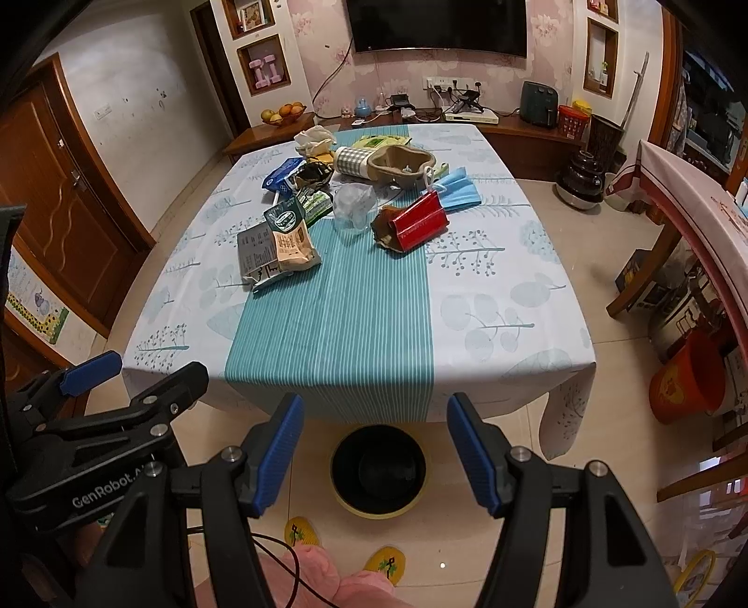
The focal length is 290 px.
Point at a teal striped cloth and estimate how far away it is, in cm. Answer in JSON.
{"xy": [341, 334], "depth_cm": 29.7}
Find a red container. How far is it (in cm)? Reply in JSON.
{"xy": [572, 121], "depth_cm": 108.8}
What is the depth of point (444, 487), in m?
0.724
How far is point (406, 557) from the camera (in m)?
0.625
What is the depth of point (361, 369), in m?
0.273
